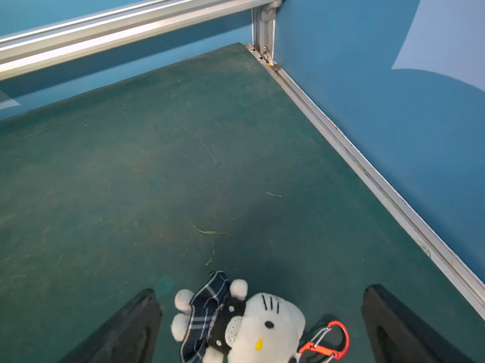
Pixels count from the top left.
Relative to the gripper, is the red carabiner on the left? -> no
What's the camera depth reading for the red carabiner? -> 18.1 cm
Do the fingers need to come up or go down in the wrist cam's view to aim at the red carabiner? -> down
